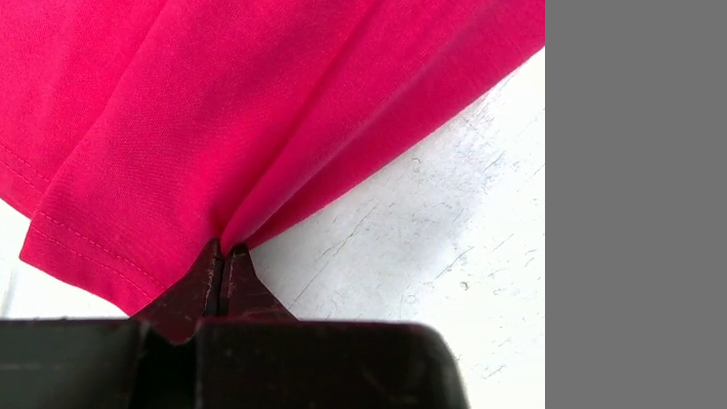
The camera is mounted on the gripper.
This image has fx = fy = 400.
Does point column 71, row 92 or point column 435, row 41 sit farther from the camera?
Point column 71, row 92
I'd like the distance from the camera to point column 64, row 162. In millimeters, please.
142 millimeters
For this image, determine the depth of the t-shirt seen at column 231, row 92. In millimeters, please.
120 millimeters
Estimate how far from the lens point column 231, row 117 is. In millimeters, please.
123 millimeters
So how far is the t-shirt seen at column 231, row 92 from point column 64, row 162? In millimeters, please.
70 millimeters
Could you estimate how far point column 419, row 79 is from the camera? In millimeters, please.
107 millimeters
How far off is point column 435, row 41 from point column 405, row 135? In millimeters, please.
25 millimeters
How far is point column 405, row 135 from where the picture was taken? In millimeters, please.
116 millimeters
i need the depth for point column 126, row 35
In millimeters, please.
123 millimeters
